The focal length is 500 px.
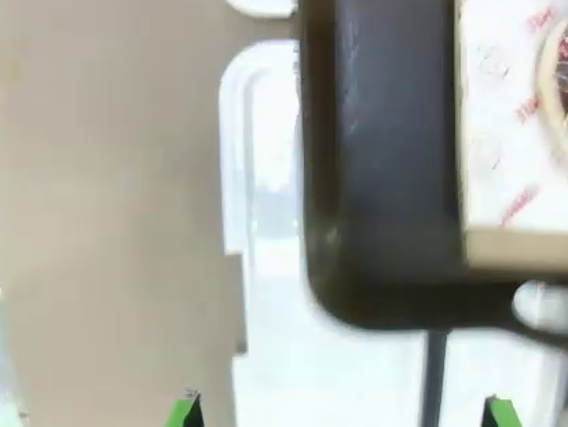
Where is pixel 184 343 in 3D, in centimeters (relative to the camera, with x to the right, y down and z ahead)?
(-9.8, 12.5, 47.0)

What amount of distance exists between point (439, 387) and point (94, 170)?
357 millimetres

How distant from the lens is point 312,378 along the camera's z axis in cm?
46.1

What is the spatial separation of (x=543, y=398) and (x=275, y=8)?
0.465 meters

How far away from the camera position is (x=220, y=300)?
462mm

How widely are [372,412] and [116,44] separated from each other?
1.422 feet

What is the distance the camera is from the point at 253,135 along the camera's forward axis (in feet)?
1.396

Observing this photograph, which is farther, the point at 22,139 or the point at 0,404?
the point at 0,404

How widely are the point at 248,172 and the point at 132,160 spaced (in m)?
0.111

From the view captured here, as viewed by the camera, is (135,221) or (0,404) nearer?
(135,221)

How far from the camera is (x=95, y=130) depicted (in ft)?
1.455

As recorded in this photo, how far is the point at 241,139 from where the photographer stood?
1.369 feet

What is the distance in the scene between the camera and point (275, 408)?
0.465 metres

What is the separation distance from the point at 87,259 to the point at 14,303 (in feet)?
0.351

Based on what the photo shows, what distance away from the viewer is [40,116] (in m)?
0.443

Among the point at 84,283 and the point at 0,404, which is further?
the point at 0,404

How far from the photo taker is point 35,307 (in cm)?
47.2

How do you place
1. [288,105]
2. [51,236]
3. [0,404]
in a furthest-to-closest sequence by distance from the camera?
[0,404] > [51,236] > [288,105]

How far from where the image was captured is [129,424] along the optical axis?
0.487m

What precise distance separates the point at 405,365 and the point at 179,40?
371 millimetres

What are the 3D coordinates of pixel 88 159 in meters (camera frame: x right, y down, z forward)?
(-0.185, -0.054, 0.448)

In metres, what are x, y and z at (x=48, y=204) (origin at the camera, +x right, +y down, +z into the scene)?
(-0.232, -0.013, 0.456)

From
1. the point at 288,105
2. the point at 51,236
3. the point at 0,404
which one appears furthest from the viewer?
the point at 0,404
